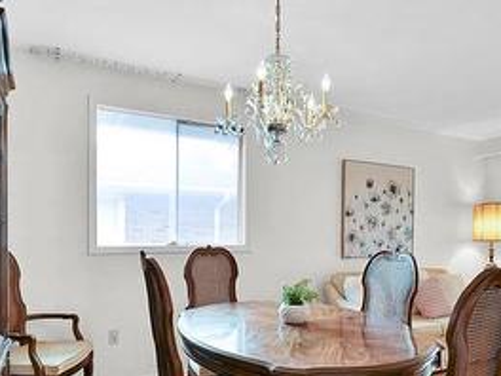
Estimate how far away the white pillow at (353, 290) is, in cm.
397.3
